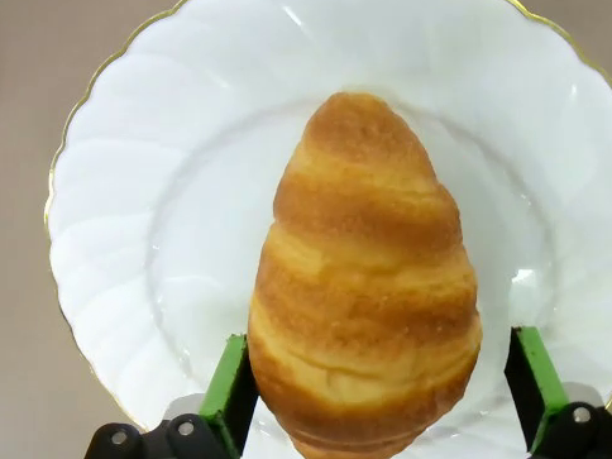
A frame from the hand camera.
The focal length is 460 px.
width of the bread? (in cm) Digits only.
5.8

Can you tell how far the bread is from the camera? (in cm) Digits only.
10.7

